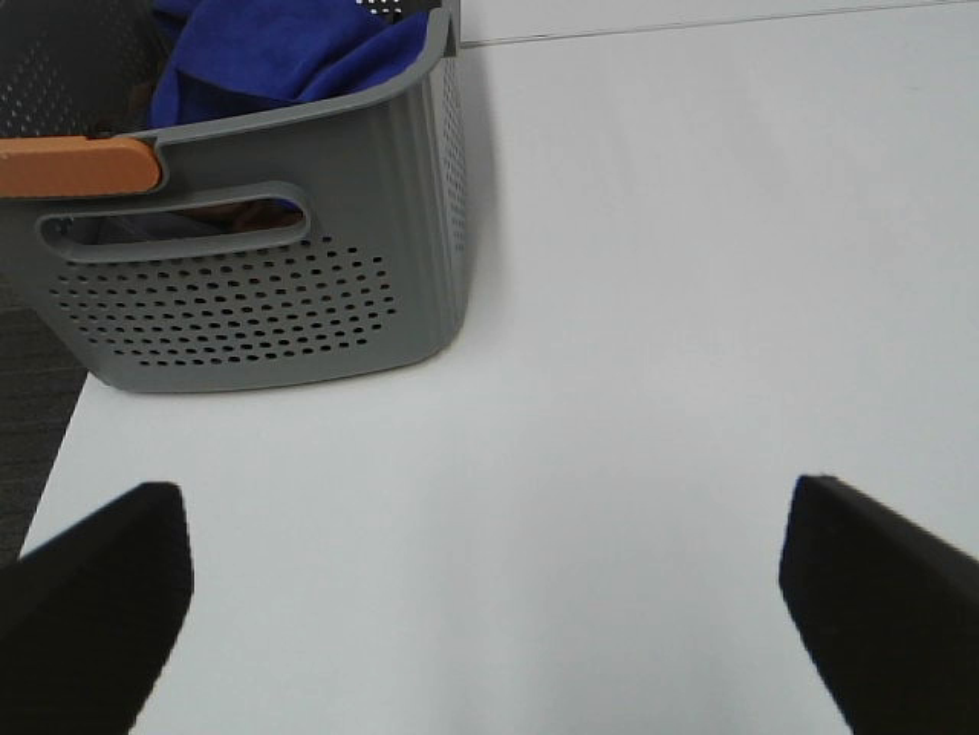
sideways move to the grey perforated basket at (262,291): Left 10.9 cm
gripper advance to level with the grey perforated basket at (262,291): 26.5 cm
